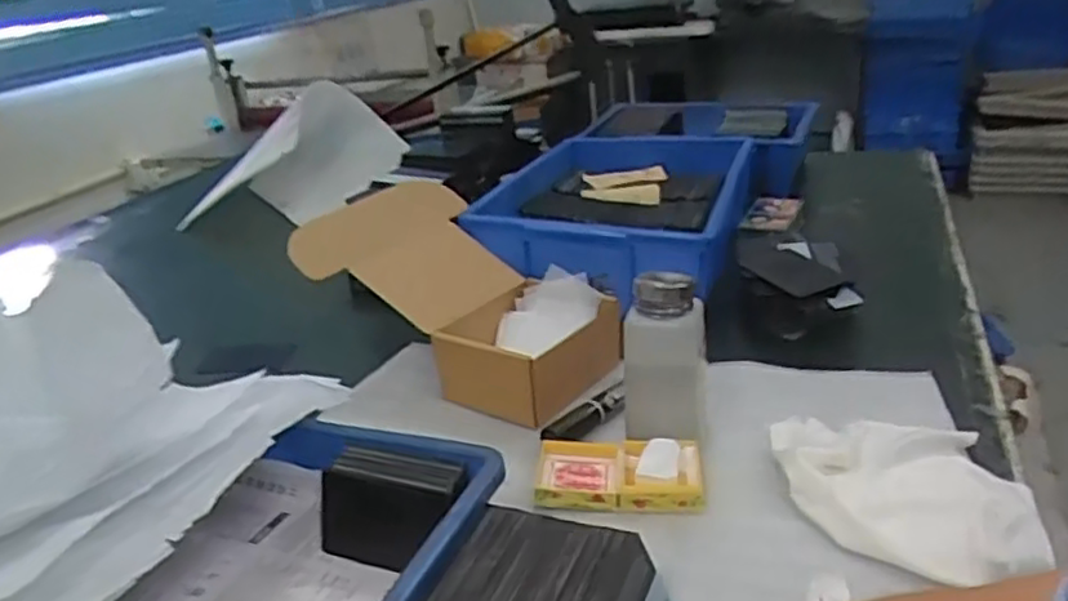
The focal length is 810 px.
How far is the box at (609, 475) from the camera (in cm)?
54.1
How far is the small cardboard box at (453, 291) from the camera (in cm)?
70.1
